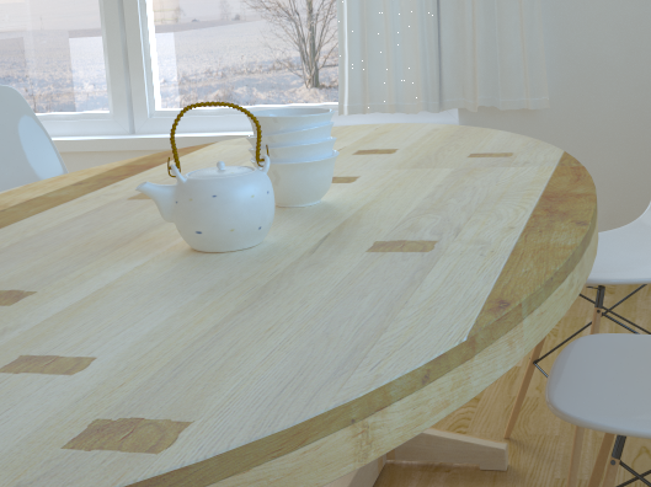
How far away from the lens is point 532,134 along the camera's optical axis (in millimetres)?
3925

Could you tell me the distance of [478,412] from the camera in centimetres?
280

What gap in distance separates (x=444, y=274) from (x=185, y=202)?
0.40 metres

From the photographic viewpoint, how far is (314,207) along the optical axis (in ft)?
5.98

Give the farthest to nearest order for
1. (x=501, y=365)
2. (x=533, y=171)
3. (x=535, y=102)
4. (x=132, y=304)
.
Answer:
(x=535, y=102), (x=533, y=171), (x=132, y=304), (x=501, y=365)

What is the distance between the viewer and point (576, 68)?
3.82 m

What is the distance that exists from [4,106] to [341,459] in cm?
206

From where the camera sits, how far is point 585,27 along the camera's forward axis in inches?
149

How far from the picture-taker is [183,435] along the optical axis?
36.9 inches

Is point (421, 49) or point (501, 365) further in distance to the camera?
point (421, 49)

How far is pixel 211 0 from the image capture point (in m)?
4.26

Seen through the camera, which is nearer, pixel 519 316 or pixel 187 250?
pixel 519 316

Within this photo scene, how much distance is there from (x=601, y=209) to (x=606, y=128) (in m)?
0.30

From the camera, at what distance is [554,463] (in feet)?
8.17

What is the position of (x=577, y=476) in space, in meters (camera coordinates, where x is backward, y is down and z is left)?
(-2.42, 0.50, -0.55)

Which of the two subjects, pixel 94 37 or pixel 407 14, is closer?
pixel 407 14

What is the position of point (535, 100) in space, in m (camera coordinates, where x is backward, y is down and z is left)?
(-3.80, -0.51, -0.75)

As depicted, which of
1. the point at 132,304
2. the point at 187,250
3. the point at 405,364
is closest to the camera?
the point at 405,364

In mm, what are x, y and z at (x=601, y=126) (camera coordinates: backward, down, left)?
(-3843, -418, -988)

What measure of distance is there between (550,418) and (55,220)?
1404 millimetres

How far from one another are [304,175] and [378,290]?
522 millimetres

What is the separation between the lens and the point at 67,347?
119 centimetres

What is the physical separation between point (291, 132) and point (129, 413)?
2.79ft
